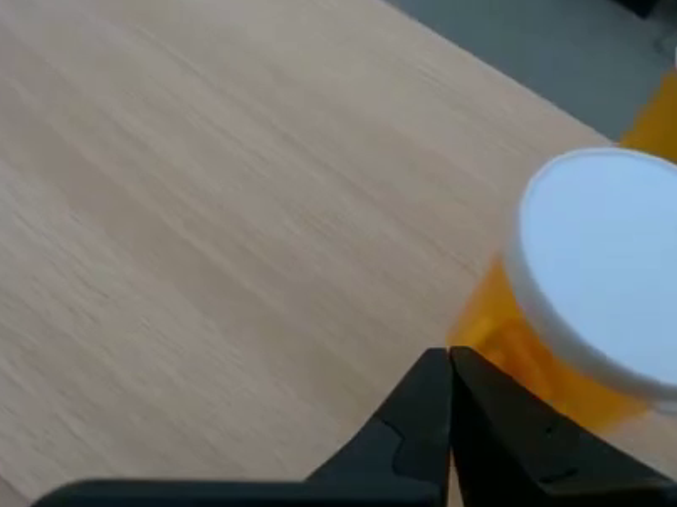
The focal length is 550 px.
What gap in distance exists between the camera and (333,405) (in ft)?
0.42

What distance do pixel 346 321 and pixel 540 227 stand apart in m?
0.07

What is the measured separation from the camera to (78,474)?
0.379ft

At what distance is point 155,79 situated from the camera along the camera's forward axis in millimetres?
179

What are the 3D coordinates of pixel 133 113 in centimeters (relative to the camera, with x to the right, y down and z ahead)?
(-6.0, -4.2, 17.0)

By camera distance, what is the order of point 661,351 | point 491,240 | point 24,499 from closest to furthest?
1. point 661,351
2. point 24,499
3. point 491,240

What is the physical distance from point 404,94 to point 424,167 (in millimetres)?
33

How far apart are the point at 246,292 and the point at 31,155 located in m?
0.07

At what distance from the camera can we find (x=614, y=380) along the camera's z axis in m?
0.08

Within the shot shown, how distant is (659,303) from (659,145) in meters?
0.07

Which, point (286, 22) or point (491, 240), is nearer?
point (491, 240)

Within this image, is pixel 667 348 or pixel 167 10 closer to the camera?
pixel 667 348

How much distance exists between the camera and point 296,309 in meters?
0.14

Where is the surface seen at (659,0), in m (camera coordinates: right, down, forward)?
(1.240, -0.980, 2.007)

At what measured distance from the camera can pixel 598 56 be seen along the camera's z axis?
176.2 centimetres

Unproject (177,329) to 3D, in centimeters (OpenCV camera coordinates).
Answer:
(-3.8, 1.9, 13.5)

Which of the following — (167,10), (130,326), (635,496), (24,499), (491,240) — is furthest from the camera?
(167,10)

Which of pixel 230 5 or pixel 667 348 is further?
pixel 230 5

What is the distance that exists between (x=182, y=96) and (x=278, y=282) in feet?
0.24

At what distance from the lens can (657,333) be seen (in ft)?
0.25

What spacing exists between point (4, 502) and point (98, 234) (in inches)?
2.54

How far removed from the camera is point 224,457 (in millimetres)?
120

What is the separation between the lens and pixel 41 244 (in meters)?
0.14
